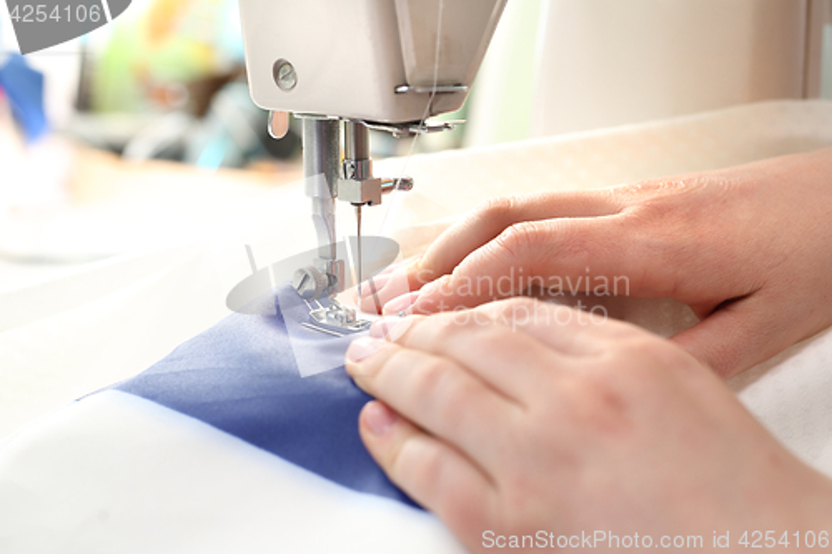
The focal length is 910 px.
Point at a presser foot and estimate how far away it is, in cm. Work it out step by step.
Pixel: (336, 318)
Edges: (310, 313), (368, 326)
Size in pixels = √((368 − 310)² + (326 − 313)²) = 59 px
Physical size ≈ 1.6 cm
Depth = focal length × physical size ÷ size in pixels = 910 × 1.6 ÷ 59 = 24.7 cm
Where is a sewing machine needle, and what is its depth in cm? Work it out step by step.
Pixel: (358, 250)
Edges: (358, 205), (360, 301)
Size in pixels = √((360 − 358)² + (301 − 205)²) = 96 px
Physical size ≈ 2.7 cm
Depth = focal length × physical size ÷ size in pixels = 910 × 2.7 ÷ 96 = 25.6 cm
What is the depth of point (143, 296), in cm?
28.9
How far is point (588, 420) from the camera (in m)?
0.175
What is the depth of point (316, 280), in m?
0.254
